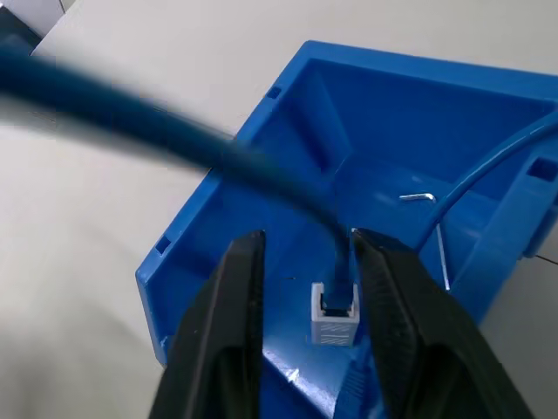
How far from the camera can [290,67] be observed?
0.174 meters

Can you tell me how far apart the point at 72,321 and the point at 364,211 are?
0.265 m

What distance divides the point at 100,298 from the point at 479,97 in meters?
0.305

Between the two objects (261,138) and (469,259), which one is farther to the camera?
(261,138)

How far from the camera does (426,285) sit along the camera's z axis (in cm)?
6.8

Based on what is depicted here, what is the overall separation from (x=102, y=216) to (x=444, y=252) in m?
0.307

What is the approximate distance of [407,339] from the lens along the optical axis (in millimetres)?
61

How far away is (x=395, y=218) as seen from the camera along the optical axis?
19.9 cm

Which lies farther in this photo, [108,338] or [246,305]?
[108,338]

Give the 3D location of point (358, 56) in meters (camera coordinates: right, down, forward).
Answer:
(0.039, -0.072, 0.157)

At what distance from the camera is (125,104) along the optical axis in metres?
0.042

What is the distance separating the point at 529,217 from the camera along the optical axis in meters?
0.101

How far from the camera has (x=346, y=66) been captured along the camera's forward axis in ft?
0.524

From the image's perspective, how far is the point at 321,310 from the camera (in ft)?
0.389

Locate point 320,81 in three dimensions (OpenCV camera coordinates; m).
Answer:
(0.024, -0.068, 0.180)

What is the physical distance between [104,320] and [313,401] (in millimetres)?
190

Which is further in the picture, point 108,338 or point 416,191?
point 108,338
